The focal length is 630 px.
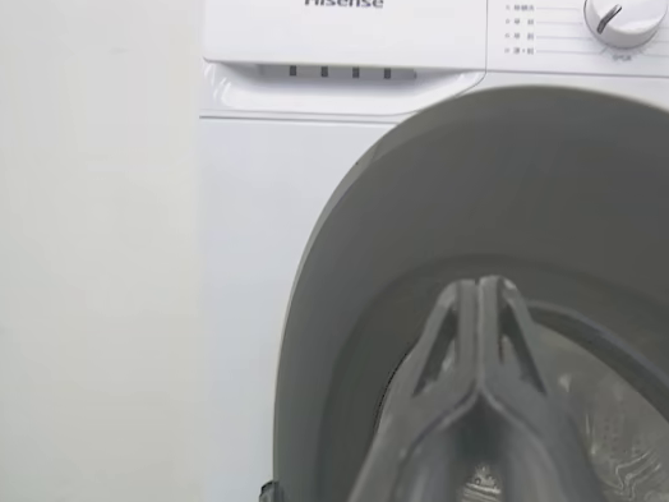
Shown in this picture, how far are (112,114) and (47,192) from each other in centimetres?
17.2

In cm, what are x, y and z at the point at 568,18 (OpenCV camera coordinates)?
(16.6, -16.9, 42.9)

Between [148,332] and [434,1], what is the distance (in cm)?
86.9

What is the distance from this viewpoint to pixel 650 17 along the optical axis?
1.325 feet

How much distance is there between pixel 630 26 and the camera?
0.405 m

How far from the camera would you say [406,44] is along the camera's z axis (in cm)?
45.0

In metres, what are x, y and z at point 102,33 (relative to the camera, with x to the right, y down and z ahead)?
(-0.362, -0.349, 1.123)

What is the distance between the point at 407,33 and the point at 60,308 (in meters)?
0.930

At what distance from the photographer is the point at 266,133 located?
46.8cm

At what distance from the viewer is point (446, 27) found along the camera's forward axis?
0.447 meters

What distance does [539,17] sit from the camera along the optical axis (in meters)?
0.434

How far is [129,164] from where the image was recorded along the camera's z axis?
3.732 feet

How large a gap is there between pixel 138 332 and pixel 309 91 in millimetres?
810

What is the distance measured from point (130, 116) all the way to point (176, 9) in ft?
0.618

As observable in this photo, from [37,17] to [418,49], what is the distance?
2.956 ft

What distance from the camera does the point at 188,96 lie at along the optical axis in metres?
1.104

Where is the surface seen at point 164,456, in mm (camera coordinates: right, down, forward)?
(-289, 360, 1187)

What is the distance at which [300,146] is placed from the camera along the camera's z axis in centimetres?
46.4
